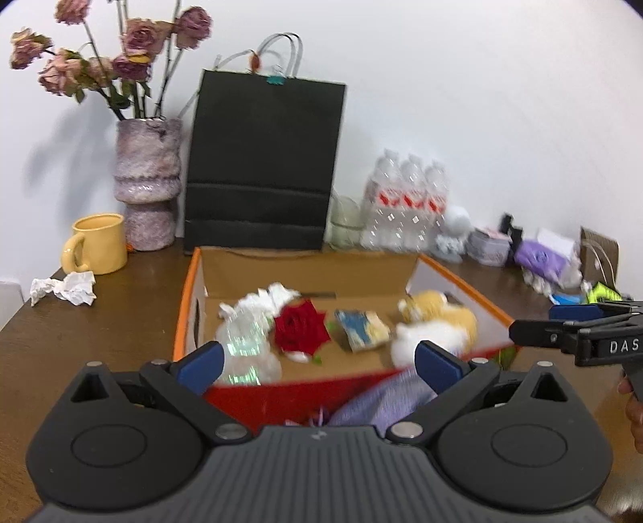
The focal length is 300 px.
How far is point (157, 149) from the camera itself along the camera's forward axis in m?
0.42

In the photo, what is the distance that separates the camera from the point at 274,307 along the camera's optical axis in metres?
0.33

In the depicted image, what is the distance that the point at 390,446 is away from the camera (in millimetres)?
54

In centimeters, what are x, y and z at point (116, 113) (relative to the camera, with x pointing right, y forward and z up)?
(-34.6, 37.2, 26.6)

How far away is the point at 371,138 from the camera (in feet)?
1.99

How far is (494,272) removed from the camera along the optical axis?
26.51 inches

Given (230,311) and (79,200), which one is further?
(79,200)

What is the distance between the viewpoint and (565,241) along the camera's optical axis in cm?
57.6

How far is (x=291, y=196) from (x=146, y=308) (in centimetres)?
30.1

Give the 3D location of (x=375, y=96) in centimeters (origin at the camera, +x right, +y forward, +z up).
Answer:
(12.0, 56.6, 37.6)

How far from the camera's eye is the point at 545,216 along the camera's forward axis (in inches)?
31.96

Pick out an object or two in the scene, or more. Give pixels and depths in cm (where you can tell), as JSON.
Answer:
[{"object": "table", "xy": [100, 334], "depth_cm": 27.3}, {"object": "clear plastic wrapper", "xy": [245, 345]}, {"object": "yellow mug", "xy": [96, 250], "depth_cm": 36.7}, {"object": "crumpled white tissue", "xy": [267, 297], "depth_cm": 34.1}, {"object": "cardboard box", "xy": [305, 396], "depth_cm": 18.9}]

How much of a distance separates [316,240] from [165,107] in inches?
16.34

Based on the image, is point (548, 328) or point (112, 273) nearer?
point (548, 328)

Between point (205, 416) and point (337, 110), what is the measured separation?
50.5 centimetres

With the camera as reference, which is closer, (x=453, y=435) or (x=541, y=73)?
(x=453, y=435)

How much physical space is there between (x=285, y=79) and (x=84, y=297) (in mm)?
455

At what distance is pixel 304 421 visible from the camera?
203 millimetres
